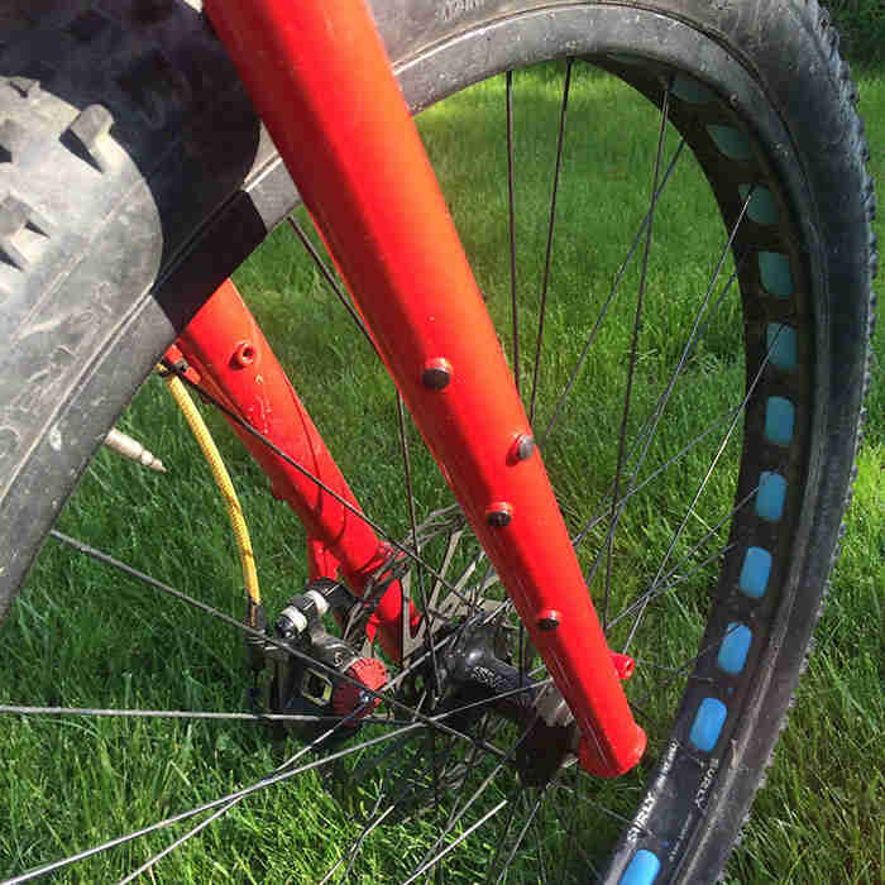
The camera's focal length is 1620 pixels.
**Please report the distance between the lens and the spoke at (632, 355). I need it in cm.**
About 92cm

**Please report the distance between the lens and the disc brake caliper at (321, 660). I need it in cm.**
About 88cm

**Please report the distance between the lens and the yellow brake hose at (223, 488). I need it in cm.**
About 92cm

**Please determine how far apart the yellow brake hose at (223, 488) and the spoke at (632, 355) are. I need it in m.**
About 0.24m

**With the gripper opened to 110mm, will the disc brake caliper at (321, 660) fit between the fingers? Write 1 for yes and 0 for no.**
1

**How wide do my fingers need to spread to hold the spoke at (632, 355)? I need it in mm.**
About 2mm

